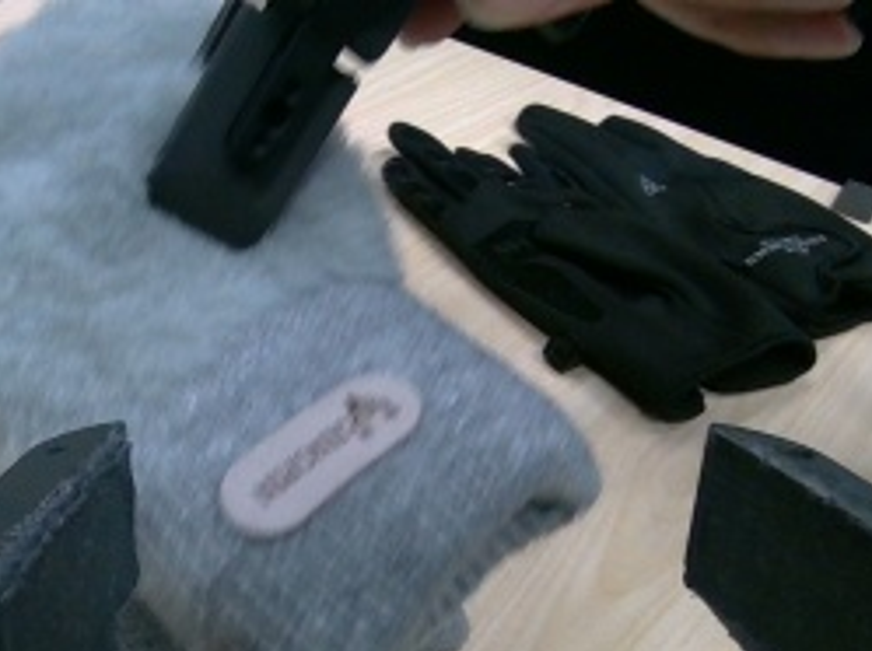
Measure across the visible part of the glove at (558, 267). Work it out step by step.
Real size ~ 19.3 cm
Opposite edges: (385, 166), (760, 386)
Apparent size = sqrt((760 - 385)**2 + (386 - 166)**2) = 435 px
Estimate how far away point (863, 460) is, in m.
0.262
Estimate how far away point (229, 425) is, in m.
0.127
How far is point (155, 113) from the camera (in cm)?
14.3
